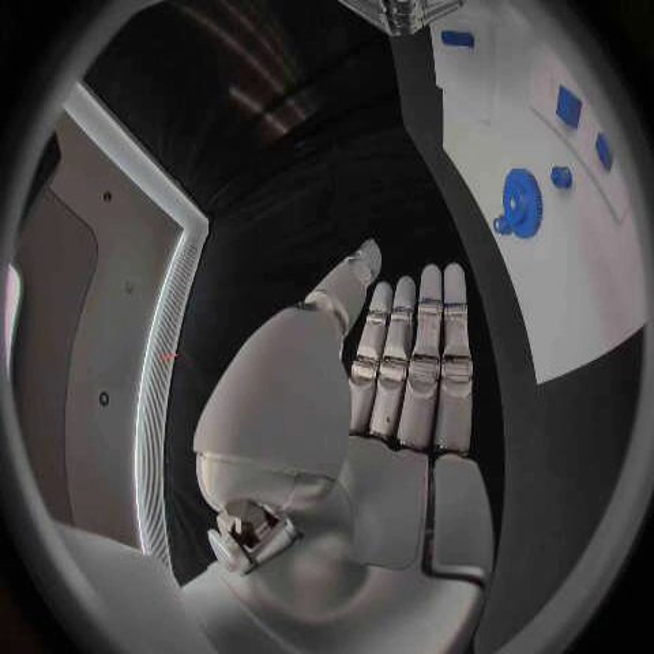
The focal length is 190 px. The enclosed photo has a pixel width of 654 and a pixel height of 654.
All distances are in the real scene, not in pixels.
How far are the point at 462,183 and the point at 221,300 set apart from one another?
1274 mm

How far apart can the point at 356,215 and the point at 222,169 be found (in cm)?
115.6

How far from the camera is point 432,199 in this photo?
2.332 ft

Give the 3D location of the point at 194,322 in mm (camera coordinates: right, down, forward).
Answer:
(-1016, -31, 1179)

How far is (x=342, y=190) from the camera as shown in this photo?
91.3 centimetres

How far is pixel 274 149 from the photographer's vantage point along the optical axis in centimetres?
105.0

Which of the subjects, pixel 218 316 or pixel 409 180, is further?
pixel 218 316

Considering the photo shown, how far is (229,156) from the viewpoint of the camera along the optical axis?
1.041 meters

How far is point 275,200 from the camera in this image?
111.1 centimetres

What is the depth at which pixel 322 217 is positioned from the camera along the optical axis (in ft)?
3.016

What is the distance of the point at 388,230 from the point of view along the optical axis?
760 mm

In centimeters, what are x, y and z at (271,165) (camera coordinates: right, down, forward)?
(-42.7, -97.0, 114.8)

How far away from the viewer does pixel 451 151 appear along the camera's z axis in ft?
0.793

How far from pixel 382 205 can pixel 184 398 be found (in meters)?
1.589

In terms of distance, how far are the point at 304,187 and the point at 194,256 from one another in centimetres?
110.0

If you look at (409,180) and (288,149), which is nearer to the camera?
(409,180)

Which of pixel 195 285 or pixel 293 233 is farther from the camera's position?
pixel 195 285
